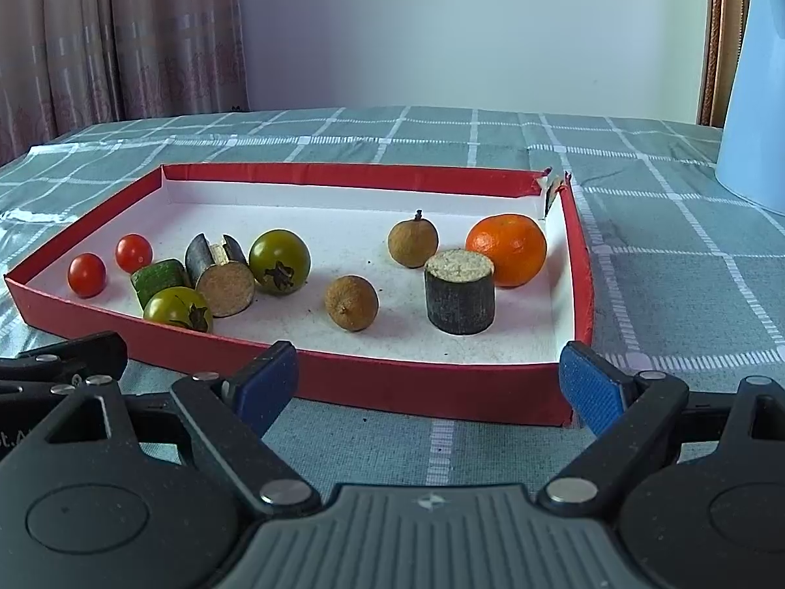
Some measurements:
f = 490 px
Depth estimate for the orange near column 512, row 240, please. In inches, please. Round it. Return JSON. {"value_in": 10}
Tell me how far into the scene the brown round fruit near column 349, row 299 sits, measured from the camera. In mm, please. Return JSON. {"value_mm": 225}
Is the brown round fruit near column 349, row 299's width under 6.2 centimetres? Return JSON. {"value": true}
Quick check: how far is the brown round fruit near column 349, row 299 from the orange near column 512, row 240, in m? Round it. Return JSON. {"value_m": 0.09}
